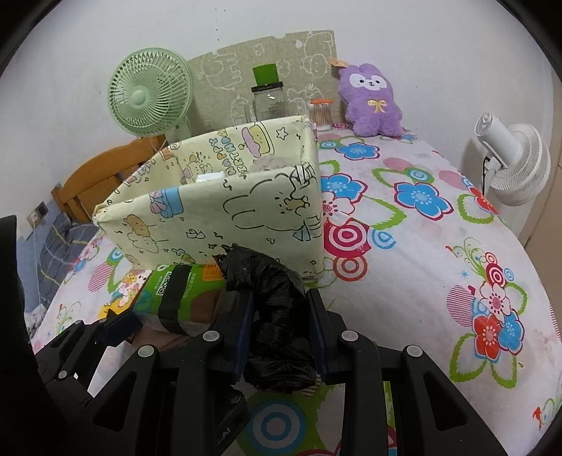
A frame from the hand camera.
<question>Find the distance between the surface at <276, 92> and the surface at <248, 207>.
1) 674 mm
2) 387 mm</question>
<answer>2)</answer>
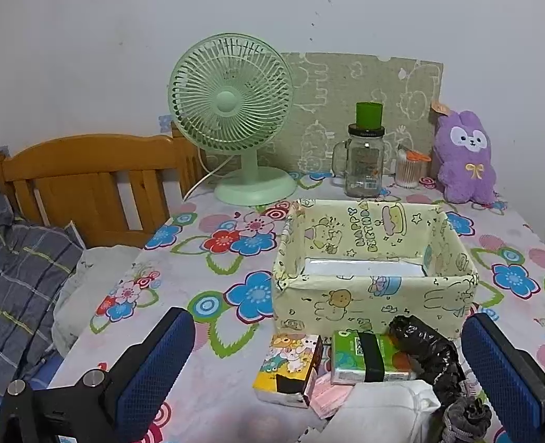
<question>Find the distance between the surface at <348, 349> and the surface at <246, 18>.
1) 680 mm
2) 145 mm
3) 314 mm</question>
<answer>1)</answer>
